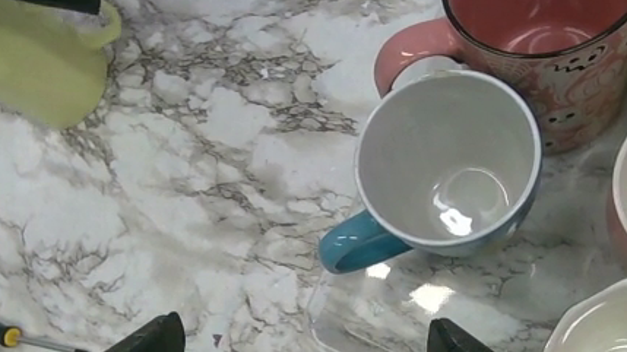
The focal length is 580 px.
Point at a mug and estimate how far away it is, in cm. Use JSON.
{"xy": [447, 154], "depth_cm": 32.0}
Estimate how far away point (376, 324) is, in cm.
36.0
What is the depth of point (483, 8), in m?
0.271
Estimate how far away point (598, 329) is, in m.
0.220
